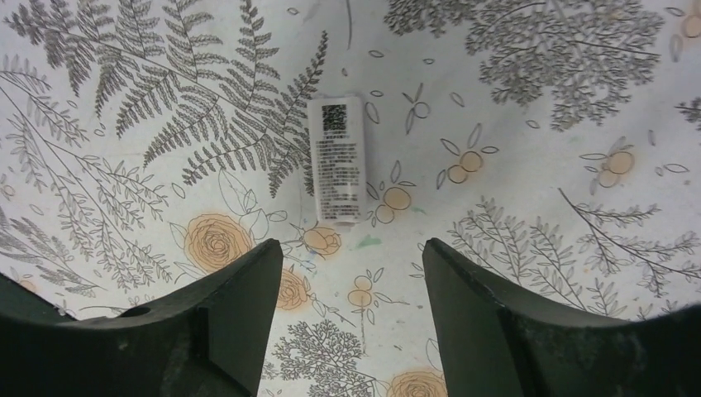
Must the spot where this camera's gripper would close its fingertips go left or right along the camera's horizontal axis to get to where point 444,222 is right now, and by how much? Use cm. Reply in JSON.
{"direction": "right", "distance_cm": 4.3}

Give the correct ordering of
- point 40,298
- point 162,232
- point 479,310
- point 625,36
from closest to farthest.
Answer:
point 479,310
point 625,36
point 162,232
point 40,298

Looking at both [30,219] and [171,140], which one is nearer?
[171,140]

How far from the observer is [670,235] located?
0.516 ft

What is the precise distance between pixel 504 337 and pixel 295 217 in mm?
125

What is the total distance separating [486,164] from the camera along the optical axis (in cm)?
15.6

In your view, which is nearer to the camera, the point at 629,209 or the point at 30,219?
the point at 629,209

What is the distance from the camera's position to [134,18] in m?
0.15

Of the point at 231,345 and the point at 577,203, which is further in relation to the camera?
the point at 577,203

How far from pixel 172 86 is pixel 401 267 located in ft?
0.45

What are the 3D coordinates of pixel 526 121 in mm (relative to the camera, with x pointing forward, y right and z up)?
(147, 71, 34)

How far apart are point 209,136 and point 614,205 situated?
0.18 metres

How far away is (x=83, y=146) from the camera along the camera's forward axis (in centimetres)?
17.8

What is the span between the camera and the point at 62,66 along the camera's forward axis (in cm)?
16.3

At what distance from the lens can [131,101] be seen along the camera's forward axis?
165 mm

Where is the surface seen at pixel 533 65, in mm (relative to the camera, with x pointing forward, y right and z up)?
(139, 70, 53)

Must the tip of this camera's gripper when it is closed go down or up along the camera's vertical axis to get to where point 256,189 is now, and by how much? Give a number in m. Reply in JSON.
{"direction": "up", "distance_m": 0.025}

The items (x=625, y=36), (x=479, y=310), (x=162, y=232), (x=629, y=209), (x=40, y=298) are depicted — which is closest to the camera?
(x=479, y=310)

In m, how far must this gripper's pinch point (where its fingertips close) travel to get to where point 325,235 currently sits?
0.03

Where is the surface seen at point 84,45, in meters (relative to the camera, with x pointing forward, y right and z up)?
(0.158, -0.120, 0.070)

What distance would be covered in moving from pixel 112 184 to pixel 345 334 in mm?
148

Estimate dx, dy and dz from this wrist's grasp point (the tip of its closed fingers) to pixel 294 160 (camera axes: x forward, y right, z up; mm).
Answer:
(17, -27, 38)

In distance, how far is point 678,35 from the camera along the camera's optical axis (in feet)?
0.42

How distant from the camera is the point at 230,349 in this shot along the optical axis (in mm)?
89

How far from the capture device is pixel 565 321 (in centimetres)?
6.4

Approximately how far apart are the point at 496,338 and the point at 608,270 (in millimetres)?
132

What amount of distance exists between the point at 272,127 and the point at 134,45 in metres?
0.07
